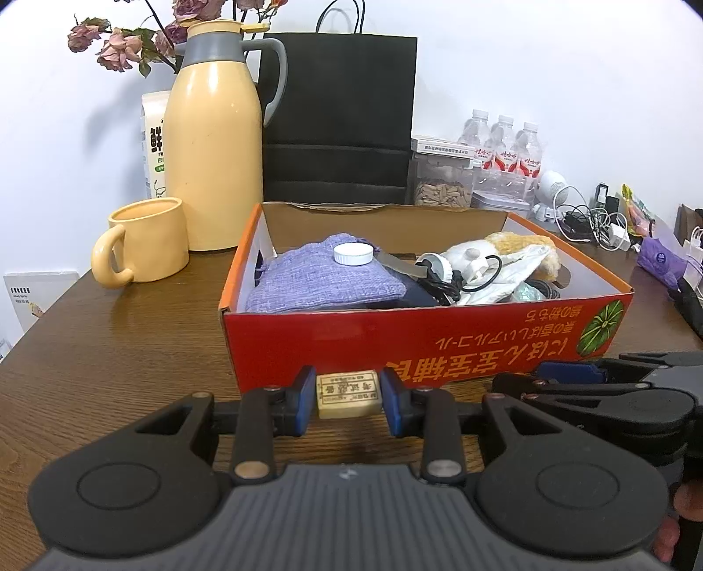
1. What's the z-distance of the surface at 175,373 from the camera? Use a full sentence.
The picture puts the surface at 175,373 at a depth of 0.210 meters.
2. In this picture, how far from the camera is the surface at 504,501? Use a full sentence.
The depth of the surface at 504,501 is 0.046 meters.
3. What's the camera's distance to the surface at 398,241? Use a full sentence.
In this image, the depth of the surface at 398,241 is roughly 0.399 meters.
